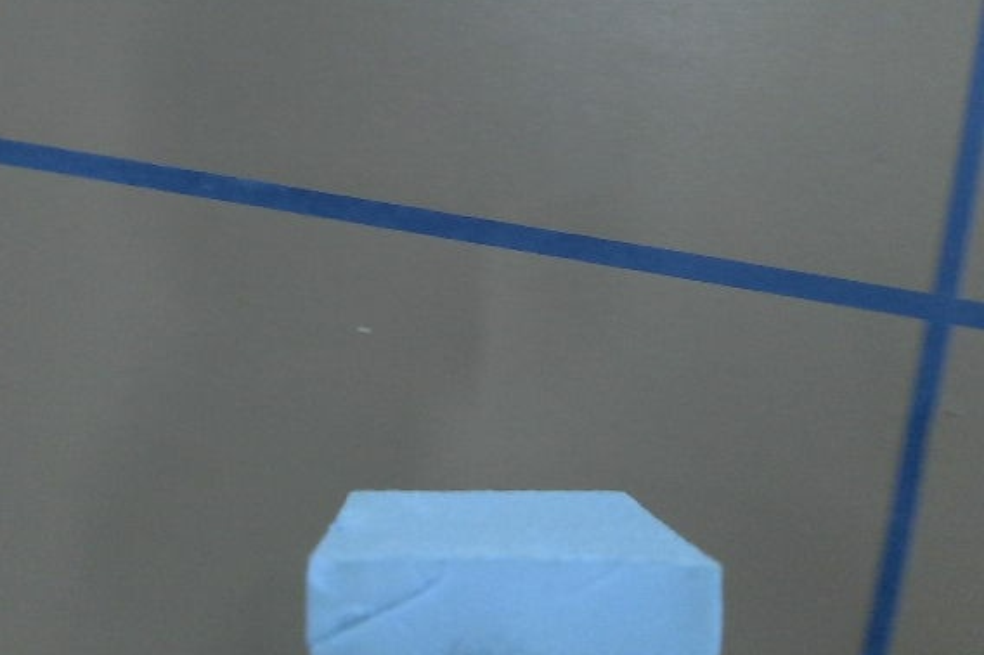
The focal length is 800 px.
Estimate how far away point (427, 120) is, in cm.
32.5
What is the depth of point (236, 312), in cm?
32.3
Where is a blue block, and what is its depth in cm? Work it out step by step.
Location: (432, 586)
Edges: (307, 587), (721, 587)
Span in the image = 721 − 307 = 414 px
Actual span ≈ 6.3 cm
Depth = focal length × actual span / span in the image = 800 × 6.3 / 414 = 12.2 cm
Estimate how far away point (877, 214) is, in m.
0.321
